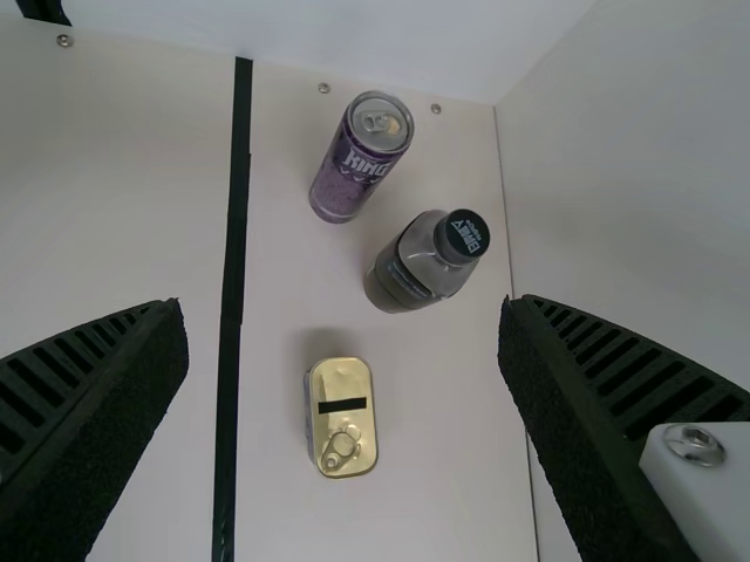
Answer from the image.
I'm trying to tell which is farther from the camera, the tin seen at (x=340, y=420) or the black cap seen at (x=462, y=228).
The tin
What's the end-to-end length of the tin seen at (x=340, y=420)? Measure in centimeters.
Approximately 9.8 cm
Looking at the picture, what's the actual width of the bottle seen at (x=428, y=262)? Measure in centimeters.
Approximately 6.4 cm
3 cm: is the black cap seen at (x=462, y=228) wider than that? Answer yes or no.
Yes
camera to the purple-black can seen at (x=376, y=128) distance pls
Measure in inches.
Approximately 13.9 in
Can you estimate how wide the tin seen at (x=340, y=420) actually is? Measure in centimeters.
Approximately 5.8 cm
